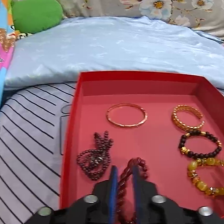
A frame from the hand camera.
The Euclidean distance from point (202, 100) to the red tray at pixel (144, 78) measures 12.7 cm.
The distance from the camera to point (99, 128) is 21.4 cm.
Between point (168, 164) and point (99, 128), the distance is 10.6 cm.
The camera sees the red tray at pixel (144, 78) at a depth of 26.1 cm.
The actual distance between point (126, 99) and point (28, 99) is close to 19.4 cm.
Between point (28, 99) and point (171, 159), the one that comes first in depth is point (171, 159).
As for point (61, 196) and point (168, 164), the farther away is point (168, 164).
